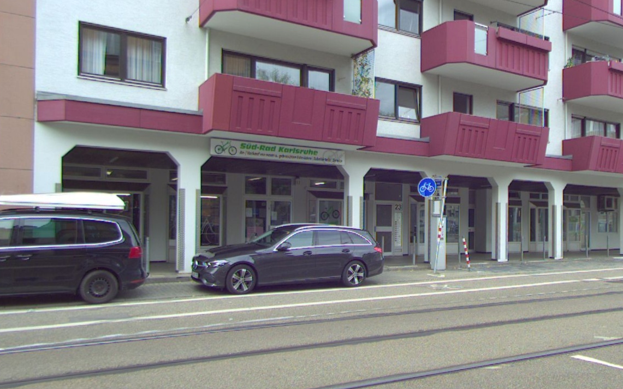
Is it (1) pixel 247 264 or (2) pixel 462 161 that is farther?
(2) pixel 462 161

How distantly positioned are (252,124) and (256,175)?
809 cm

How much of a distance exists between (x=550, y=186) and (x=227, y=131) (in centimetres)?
1352

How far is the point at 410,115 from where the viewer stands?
17542 mm

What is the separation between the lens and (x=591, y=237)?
28066 mm

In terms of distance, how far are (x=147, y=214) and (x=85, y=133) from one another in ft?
15.9

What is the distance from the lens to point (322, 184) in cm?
2448

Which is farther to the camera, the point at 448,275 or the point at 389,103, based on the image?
the point at 389,103

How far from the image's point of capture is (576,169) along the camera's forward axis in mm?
21527

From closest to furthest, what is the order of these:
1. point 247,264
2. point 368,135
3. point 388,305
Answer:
1. point 388,305
2. point 247,264
3. point 368,135

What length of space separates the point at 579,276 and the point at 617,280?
3.81ft

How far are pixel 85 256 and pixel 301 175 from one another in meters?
10.3

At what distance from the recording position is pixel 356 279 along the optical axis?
42.8 feet

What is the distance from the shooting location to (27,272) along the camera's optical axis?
10247 mm

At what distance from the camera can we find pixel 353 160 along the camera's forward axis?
16.5 m

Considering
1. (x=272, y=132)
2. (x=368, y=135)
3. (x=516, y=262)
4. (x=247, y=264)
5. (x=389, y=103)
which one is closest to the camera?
(x=247, y=264)

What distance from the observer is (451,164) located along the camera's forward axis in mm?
18292

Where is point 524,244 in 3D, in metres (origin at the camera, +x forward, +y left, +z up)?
(25.53, -10.53, -2.35)

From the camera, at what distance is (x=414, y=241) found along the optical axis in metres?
22.1

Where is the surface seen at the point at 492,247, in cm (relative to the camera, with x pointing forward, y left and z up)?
(1935, -672, -190)

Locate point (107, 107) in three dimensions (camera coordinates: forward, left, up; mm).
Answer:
(12837, 4590, 1901)

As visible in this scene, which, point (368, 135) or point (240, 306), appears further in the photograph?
point (368, 135)

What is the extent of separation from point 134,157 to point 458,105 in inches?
458
